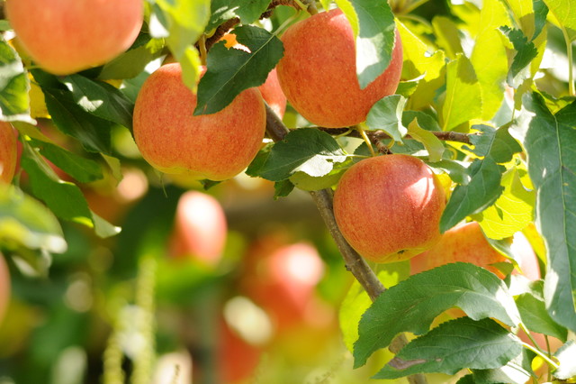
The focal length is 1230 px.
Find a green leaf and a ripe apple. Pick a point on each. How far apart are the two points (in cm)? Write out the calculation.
Green leaf: pixel (431, 304), depth ~ 70.5 cm
Ripe apple: pixel (193, 132), depth ~ 71.0 cm
Difference across the image ~ 16.8 cm
Depth difference = 71.0 - 70.5 = 0.5 cm
Distance = sqrt(difference across the image**2 + depth difference**2) = sqrt(16.8**2 + 0.5**2) = 16.8 cm
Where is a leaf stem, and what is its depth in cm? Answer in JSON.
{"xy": [569, 62], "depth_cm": 76.8}
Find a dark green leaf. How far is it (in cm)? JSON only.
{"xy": [553, 197], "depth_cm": 66.2}
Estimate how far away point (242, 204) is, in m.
1.440
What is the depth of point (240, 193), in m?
1.472
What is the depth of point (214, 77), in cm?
68.3
